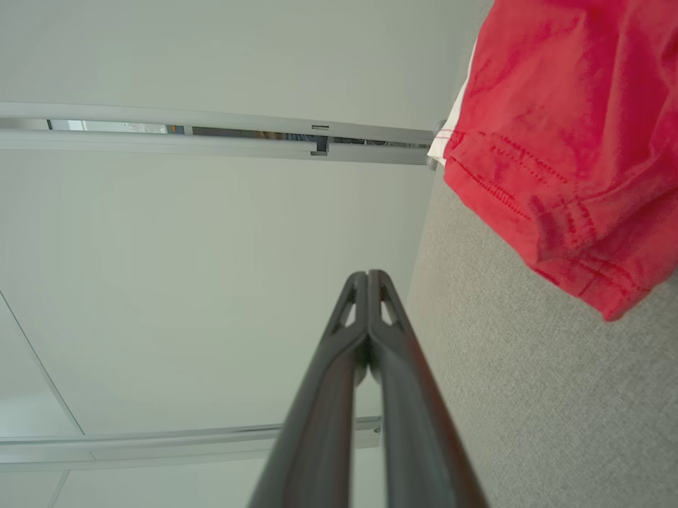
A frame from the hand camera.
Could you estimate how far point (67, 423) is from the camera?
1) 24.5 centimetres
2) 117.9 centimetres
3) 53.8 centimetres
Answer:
2) 117.9 centimetres
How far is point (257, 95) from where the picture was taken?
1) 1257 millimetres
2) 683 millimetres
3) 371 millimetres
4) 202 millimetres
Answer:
2) 683 millimetres
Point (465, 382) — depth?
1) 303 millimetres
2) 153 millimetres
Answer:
1) 303 millimetres
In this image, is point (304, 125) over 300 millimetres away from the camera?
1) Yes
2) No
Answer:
1) Yes
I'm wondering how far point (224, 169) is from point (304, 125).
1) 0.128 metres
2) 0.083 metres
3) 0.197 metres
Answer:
3) 0.197 metres
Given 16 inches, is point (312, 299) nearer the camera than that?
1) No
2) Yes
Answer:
1) No
